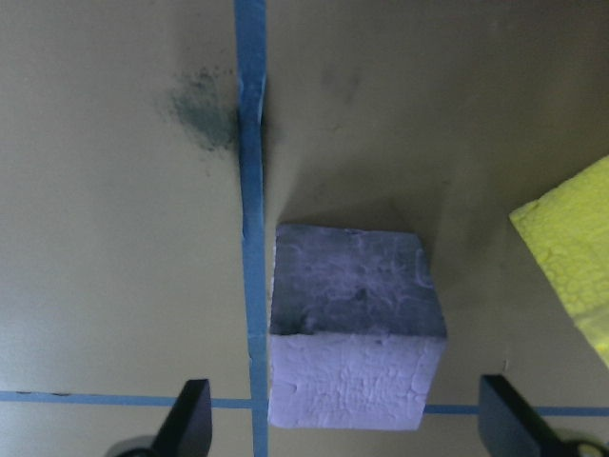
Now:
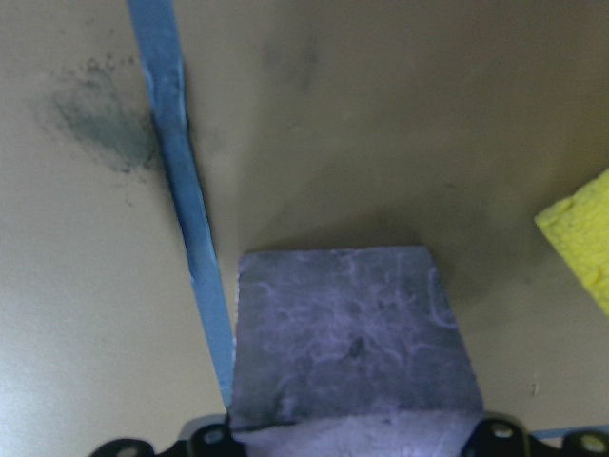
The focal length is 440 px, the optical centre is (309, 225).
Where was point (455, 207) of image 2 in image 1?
[449, 200]
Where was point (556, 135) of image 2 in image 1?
[526, 152]
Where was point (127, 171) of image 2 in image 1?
[212, 150]
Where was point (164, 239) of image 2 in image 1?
[228, 204]
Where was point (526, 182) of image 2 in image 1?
[503, 186]
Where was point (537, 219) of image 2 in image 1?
[510, 215]
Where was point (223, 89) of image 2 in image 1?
[290, 97]
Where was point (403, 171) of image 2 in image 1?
[412, 169]
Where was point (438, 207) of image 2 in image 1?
[436, 199]
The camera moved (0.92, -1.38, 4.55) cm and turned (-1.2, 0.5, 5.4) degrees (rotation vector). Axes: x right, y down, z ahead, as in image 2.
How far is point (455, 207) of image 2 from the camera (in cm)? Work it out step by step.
Same point in image 1: (449, 200)
Lens distortion: small
Corrected for the turn = (449, 200) rotated by (1.2, -0.5, -5.4) degrees = (442, 178)
Shift in y = 178 - 207 = -29 px
Pixels from centre = 178 - 225 = -47 px
Depth = (focal length * move down - pixels from centre * move ahead) / shift = (440 * (-1.38) - (-47) * 4.55) / (-29) = (-607.2 - (-213.85)) / (-29) = -393.35 / (-29) = 13.6 cm
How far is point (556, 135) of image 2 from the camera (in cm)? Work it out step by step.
Same point in image 1: (526, 152)
Lens distortion: small
Corrected for the turn = (526, 152) rotated by (1.2, -0.5, -5.4) degrees = (514, 123)
Shift in x = 514 - 556 = -42 px
Pixels from centre = 514 - 309 = 205 px
Depth = (focal length * move right - pixels from centre * move ahead) / shift = (440 * 0.92 - 205 * 4.55) / (-42) = (404.8 - 932.75) / (-42) = -527.95 / (-42) = 12.6 cm
